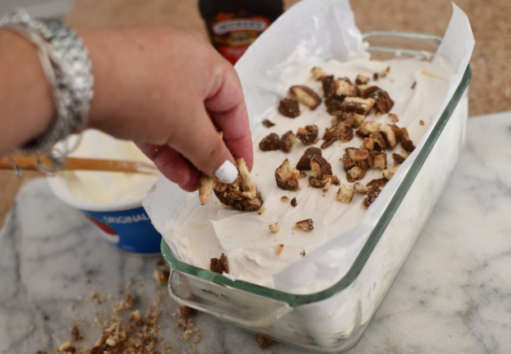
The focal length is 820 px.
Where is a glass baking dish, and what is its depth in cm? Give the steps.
Position in the image: (372, 262)
Endpoints: (260, 333), (470, 71)
Size in pixels = √((470 − 260)² + (333 − 71)²) = 336 px
Actual size ≈ 20.2 cm
Depth = focal length × actual size / size in pixels = 820 × 20.2 / 336 = 49.3 cm
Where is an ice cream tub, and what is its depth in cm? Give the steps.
Position in the image: (111, 195)
Endpoints: (75, 138), (148, 254)
Size in pixels = √((148 − 75)² + (254 − 138)²) = 137 px
Actual size ≈ 10.4 cm
Depth = focal length × actual size / size in pixels = 820 × 10.4 / 137 = 62.2 cm
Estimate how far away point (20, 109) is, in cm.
38.5
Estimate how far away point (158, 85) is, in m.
0.41
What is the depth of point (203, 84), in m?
0.43
